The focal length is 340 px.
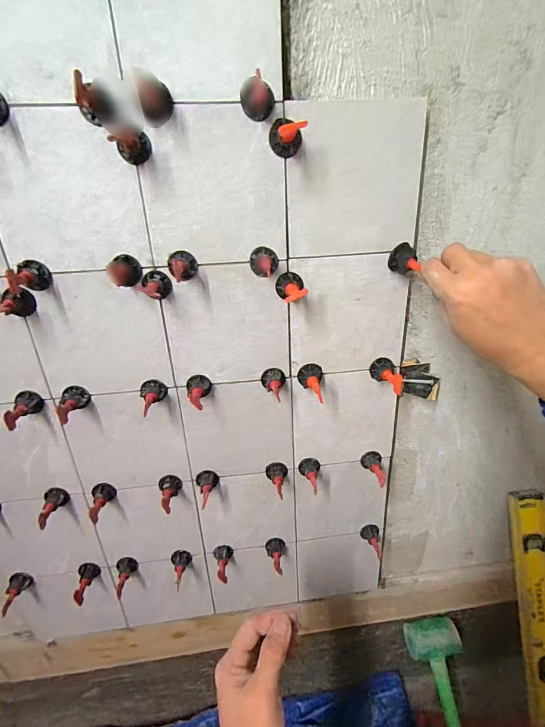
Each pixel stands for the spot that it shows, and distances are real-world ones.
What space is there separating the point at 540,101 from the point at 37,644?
42.38 inches

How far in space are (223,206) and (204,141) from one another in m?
0.06

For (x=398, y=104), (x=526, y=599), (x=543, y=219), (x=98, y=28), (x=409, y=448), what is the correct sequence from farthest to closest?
(x=526, y=599) > (x=409, y=448) > (x=543, y=219) > (x=398, y=104) > (x=98, y=28)

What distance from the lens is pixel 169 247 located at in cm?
37.3

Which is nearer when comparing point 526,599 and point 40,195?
point 40,195

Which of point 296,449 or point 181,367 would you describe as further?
point 296,449

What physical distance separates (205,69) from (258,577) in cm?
70.0

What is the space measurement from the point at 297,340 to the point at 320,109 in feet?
0.79

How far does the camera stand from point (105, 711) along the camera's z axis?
2.364 feet

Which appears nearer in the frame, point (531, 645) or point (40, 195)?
point (40, 195)

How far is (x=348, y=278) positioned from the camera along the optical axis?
1.350 feet

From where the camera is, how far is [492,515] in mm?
634

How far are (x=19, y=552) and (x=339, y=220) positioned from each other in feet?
2.10

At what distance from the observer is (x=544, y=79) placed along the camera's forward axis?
37.3 centimetres

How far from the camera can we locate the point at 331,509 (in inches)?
21.54

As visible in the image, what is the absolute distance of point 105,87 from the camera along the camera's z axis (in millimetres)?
316

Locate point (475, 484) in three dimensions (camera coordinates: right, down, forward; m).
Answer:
(0.355, 0.212, 0.598)

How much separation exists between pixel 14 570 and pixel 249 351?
49.7 cm

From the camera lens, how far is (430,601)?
675mm

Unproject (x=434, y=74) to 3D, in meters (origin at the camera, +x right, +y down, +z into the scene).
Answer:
(0.171, -0.304, 0.360)

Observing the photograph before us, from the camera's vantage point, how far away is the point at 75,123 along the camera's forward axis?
323 millimetres

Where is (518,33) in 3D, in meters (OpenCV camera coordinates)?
(0.257, -0.344, 0.358)

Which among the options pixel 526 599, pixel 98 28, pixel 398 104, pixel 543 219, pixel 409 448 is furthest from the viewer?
pixel 526 599
